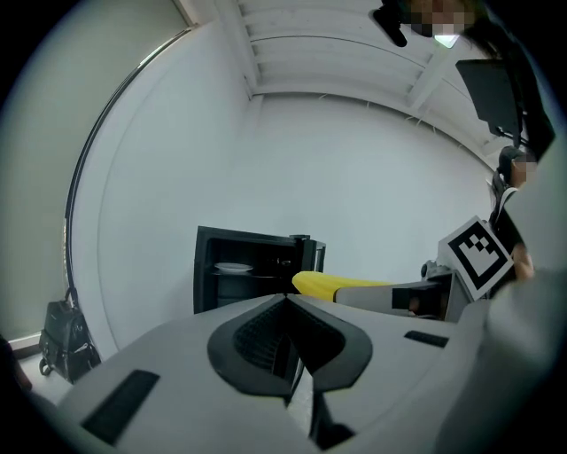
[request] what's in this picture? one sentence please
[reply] a fisheye view from a gripper in a white-walled room, with a dark open cabinet holding a white plate, another device with a yellow tip and a black-and-white marker on the right, and a black bag on the left.
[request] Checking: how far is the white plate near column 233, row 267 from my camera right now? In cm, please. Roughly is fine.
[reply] Depth: 58 cm.
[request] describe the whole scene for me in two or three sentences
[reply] the camera looks out over a grey gripper with dark jaws toward a plain white wall and a white ceiling with beams. in front of the wall there's a dark open cabinet with a pale plate on a shelf, and a yellow-tipped device with a square black-and-white marker reaches in from the right. a black bag sits on the floor at the left, and parts of people and equipment show along the right edge.
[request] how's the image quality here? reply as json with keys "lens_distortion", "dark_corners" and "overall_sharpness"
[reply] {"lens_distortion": "strong fisheye", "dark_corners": true, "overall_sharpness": "somewhat soft"}
